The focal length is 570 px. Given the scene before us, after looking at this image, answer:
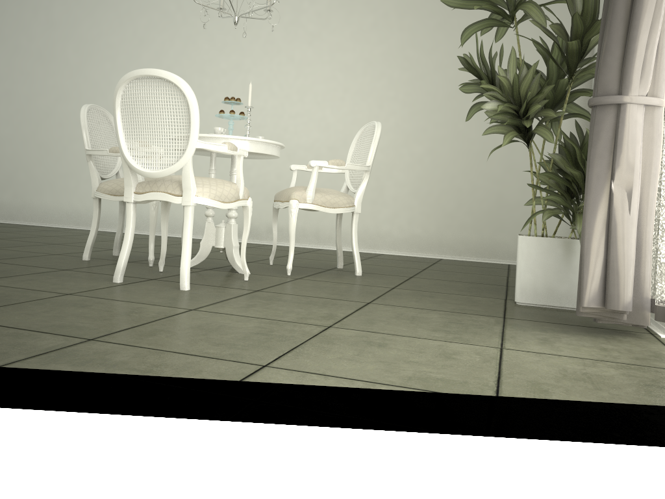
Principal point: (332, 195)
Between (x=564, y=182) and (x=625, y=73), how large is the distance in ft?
2.60

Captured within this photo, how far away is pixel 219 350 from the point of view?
67.7 inches

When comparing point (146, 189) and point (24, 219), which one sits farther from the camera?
point (24, 219)

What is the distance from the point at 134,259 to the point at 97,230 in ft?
1.08

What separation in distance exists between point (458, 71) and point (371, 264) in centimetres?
222

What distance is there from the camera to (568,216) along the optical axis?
289cm

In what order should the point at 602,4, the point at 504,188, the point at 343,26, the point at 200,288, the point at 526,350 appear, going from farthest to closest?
1. the point at 343,26
2. the point at 504,188
3. the point at 602,4
4. the point at 200,288
5. the point at 526,350

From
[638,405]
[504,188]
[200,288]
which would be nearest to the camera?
[638,405]

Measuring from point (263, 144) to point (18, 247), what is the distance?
2232 millimetres

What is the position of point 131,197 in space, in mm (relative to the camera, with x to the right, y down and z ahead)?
(-1026, 13, 2927)

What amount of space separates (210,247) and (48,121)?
178 inches

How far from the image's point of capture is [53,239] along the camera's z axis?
17.1 ft

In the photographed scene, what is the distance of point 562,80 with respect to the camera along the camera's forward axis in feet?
10.3

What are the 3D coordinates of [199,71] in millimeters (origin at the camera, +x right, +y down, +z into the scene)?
(-1499, -1387, 6442)

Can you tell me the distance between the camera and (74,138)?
693cm

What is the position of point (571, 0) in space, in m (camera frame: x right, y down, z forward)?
(1.13, -0.92, 2.73)

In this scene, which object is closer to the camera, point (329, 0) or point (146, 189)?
point (146, 189)

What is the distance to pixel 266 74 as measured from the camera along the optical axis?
6.19 meters

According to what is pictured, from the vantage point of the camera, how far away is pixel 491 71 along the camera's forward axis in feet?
10.4

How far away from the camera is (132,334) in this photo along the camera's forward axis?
1860mm

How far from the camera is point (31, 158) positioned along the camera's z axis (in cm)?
711

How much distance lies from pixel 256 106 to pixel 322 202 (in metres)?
2.85

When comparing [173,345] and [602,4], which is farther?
[602,4]
